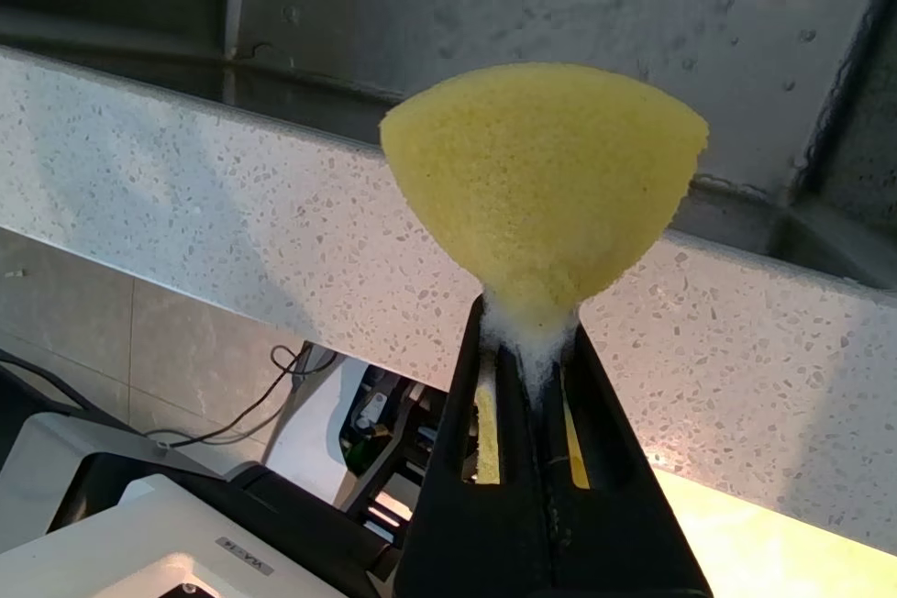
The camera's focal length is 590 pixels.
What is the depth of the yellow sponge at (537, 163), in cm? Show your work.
Physical size ≈ 4.3 cm
Opposite edges: (446, 249), (628, 78)
Size in pixels = √((628 - 446)² + (249 - 78)²) = 250 px
Distance from the camera = focal length × physical size / size in pixels = 590 × 4.3 / 250 = 10.1 cm
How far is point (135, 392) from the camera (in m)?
1.60
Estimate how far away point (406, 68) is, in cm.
48.3
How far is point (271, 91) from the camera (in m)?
0.48
